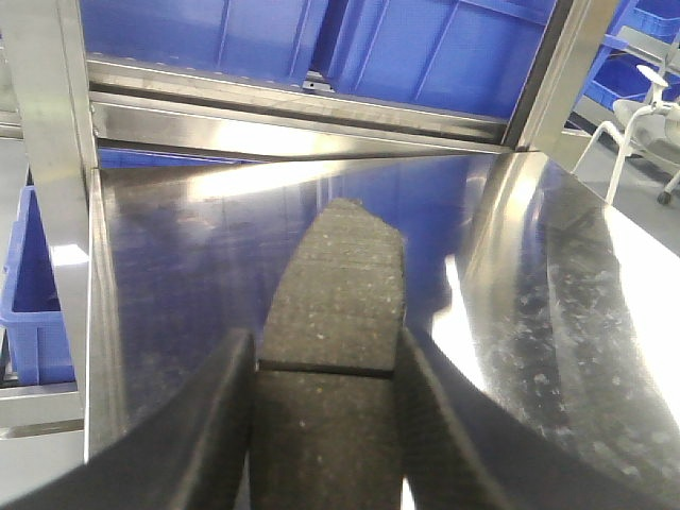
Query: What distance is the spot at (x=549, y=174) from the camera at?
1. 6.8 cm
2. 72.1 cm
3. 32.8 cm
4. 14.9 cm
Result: 2. 72.1 cm
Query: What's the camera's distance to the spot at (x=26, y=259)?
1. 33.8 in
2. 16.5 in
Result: 1. 33.8 in
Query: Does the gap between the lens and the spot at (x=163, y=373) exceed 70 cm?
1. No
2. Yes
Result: 1. No
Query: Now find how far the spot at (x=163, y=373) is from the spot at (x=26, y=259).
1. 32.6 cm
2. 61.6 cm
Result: 2. 61.6 cm
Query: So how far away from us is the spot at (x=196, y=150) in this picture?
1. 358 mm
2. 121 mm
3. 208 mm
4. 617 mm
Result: 4. 617 mm
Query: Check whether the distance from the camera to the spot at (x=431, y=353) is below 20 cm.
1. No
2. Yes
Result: 2. Yes
